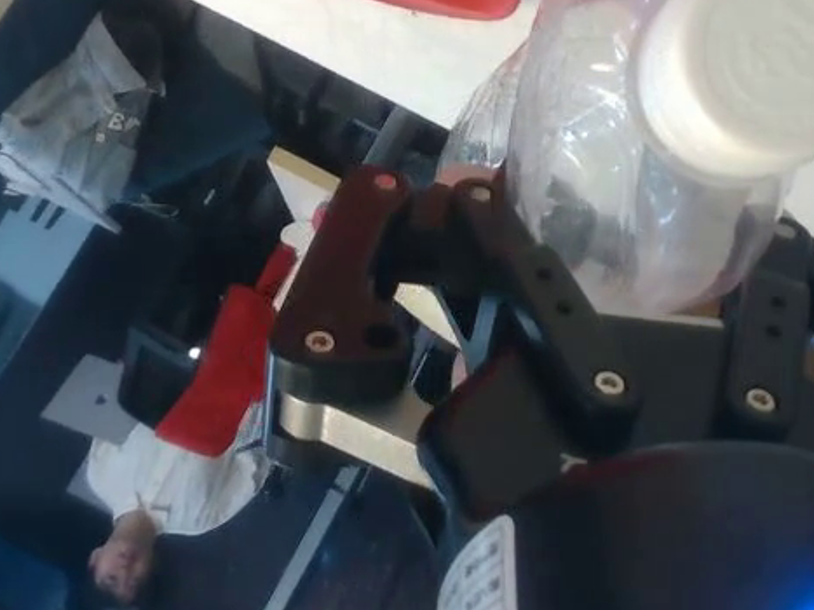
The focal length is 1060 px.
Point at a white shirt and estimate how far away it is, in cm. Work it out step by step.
Position in the image: (190, 492)
Opposite edges: (89, 464), (247, 501)
Span in pixels = sqrt((247 - 89)^2 + (501 - 464)^2) = 162 px
Physical span: about 48.5 cm
Distance from the camera = focal length * physical span / span in pixels = 1060 * 48.5 / 162 = 317.3 cm
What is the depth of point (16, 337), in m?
4.62
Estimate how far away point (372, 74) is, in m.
0.70
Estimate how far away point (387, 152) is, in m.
1.65
